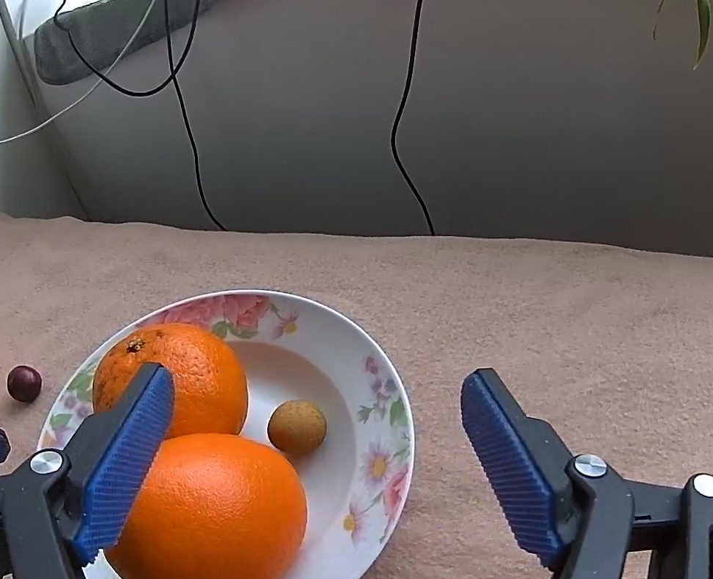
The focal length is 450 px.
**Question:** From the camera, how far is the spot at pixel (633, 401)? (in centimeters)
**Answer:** roughly 19.2 centimeters

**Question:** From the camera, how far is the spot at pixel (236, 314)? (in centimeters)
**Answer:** roughly 23.5 centimeters

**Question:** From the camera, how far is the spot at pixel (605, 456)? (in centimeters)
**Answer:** roughly 17.7 centimeters

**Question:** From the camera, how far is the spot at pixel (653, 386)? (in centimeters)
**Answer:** roughly 19.4 centimeters

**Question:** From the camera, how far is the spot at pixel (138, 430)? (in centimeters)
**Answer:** roughly 9.1 centimeters

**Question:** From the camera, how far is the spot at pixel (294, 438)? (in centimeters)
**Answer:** roughly 18.7 centimeters

